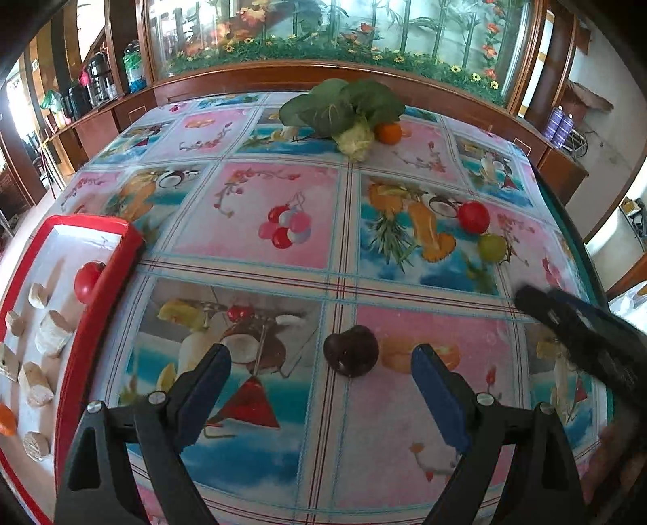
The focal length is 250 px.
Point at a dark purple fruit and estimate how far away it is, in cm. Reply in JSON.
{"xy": [351, 350], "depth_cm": 12.1}
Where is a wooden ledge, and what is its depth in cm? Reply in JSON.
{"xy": [283, 76], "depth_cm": 79.0}
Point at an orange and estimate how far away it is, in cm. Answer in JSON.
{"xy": [388, 132], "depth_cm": 25.8}
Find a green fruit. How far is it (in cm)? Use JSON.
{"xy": [492, 247], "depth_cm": 16.9}
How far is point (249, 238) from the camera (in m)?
0.179
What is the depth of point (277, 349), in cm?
13.7
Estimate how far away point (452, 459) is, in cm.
10.3
